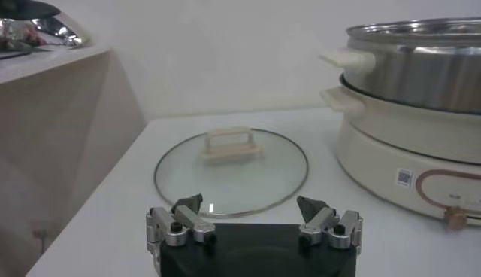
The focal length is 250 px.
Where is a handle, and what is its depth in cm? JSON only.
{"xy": [356, 61], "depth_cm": 29.9}
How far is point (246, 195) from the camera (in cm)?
38.2
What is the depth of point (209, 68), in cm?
63.9
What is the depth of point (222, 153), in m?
0.451
